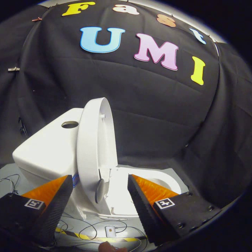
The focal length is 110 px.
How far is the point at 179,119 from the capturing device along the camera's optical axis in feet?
3.170

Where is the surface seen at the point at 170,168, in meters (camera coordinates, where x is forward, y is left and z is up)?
(1.248, -0.572, -0.570)

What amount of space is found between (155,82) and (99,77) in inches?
16.27

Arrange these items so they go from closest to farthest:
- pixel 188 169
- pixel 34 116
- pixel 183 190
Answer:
pixel 34 116, pixel 183 190, pixel 188 169

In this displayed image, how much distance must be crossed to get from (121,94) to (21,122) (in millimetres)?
953

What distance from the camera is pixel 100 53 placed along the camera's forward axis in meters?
0.641

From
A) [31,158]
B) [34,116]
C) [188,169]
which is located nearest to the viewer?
[31,158]

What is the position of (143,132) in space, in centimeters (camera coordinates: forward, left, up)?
(98.3, -15.4, -6.2)

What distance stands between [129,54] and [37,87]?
763 mm

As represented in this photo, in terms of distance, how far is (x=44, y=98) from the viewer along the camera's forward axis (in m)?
0.724

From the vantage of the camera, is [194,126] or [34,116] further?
[194,126]

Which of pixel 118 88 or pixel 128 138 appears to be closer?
pixel 118 88

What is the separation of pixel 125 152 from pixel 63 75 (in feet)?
3.105

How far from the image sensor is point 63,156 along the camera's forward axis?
0.561 feet

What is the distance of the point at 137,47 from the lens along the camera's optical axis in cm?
65.5

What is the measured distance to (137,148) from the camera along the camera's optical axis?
3.513ft

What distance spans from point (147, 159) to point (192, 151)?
1.774 feet

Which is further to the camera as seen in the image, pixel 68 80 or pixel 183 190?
pixel 183 190

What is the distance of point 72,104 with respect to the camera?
789 millimetres

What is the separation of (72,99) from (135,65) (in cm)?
55.1

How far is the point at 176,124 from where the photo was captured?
99.0cm

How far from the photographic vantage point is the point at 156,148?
1104 millimetres

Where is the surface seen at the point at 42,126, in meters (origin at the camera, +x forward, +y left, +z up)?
(0.837, 0.740, 0.002)
